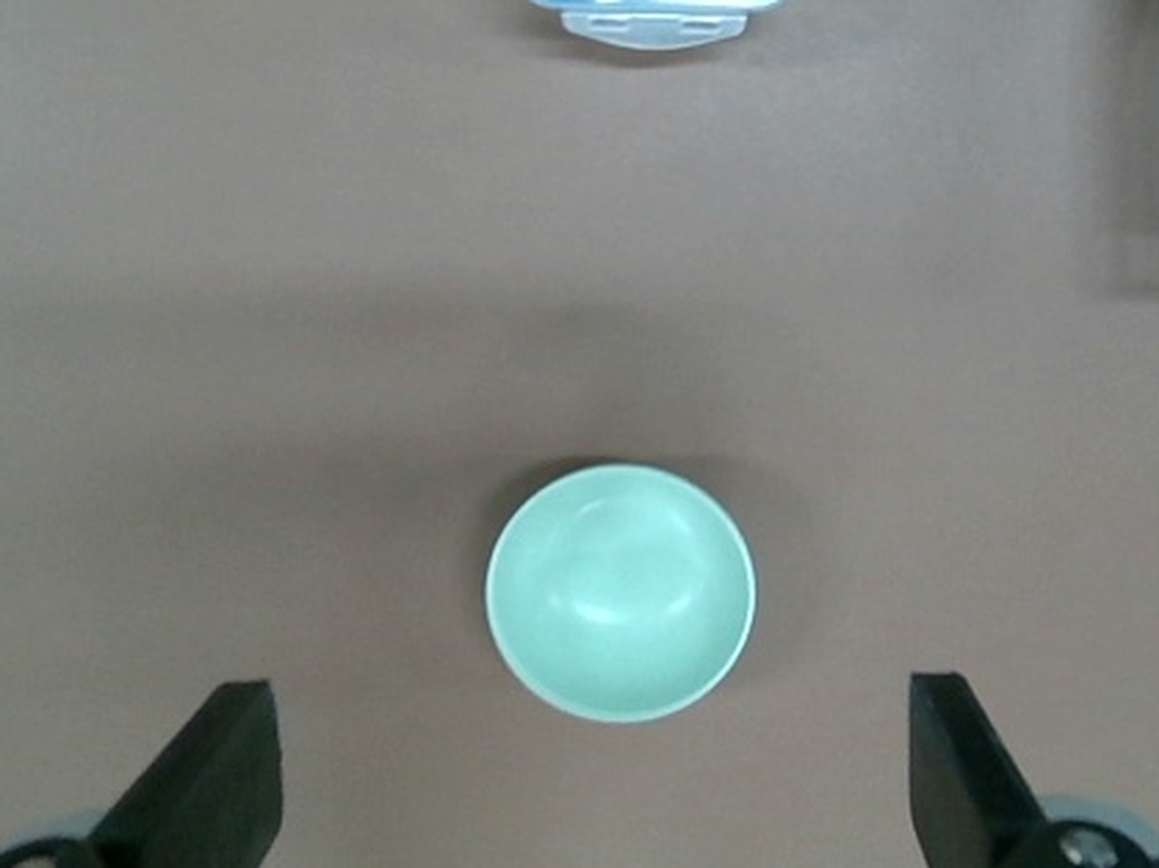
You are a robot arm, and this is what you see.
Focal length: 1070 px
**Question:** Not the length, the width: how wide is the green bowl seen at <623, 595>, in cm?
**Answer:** 13.9 centimeters.

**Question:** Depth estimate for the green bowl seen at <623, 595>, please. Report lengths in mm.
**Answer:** 581 millimeters.

